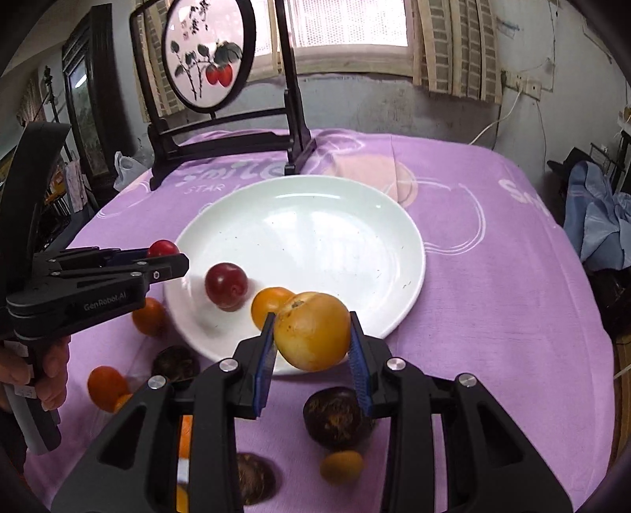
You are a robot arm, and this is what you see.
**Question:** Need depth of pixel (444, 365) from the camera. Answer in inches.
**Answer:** About 5.9 inches

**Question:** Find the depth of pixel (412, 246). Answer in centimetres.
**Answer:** About 21.5 centimetres

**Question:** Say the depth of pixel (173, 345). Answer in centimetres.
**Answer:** About 18.9 centimetres

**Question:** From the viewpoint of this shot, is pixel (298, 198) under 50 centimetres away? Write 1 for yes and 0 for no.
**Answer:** 1

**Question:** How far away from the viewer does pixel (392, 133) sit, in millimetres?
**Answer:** About 878 millimetres

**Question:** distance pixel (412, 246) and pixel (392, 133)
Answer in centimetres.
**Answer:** About 86.9 centimetres

